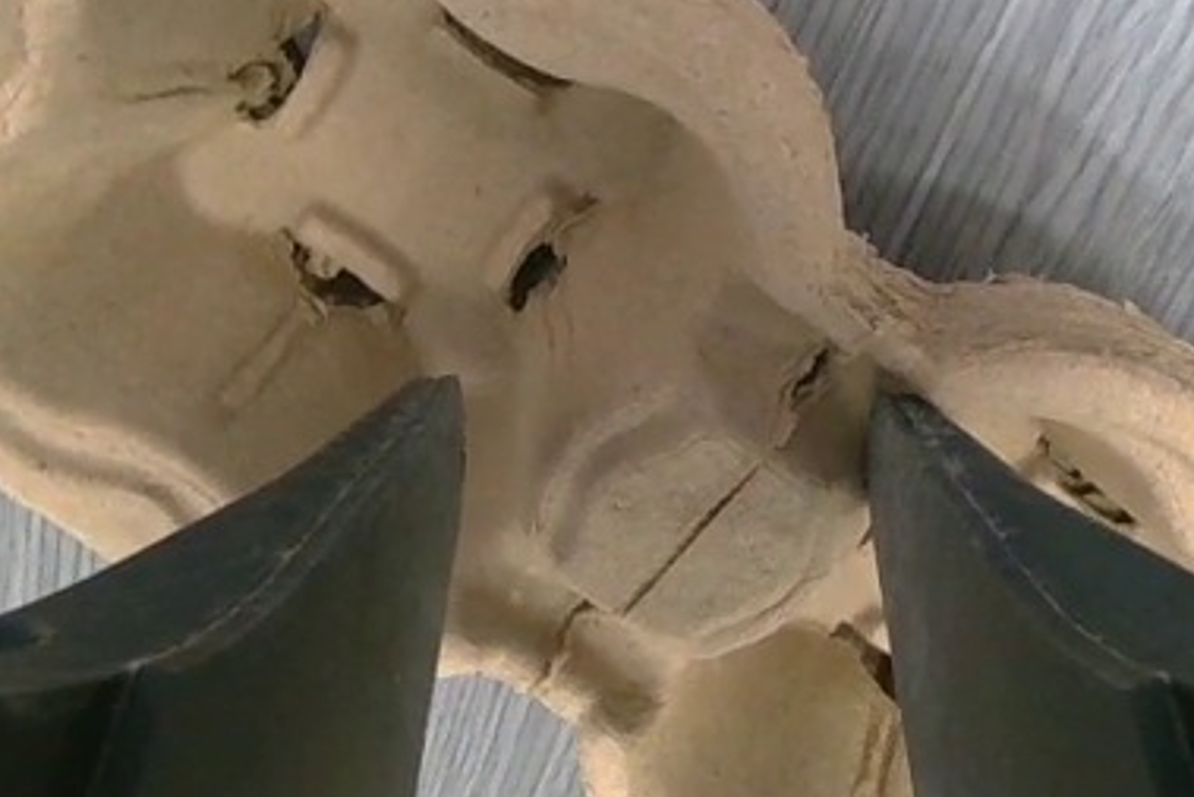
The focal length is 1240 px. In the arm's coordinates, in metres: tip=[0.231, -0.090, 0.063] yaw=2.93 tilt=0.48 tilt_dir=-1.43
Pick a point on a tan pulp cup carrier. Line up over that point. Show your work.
Tan pulp cup carrier: pixel (281, 89)
Spot straight below the gripper: (659, 427)
Offset right in the image ~ -0.058 m
Offset up in the image ~ 0.032 m
Image right, in the arm's axes = (cos(yaw), sin(yaw)) = (cos(2.93), sin(2.93)) = (-0.978, 0.210)
Image up, in the arm's axes = (-sin(yaw), cos(yaw)) = (-0.210, -0.978)
Move = offset right * image right + offset up * image up = -0.058 * (-0.978, 0.210) + 0.032 * (-0.210, -0.978) = (0.050, -0.043) m
Goal = tip + move = (0.231, -0.090) + (0.050, -0.043) = (0.281, -0.133) m
Distance to move = sqrt(0.050**2 + (-0.043)**2) = 0.066 m
Lined up before moving (within 0.02 m)? 0.066 >= 0.02, so no
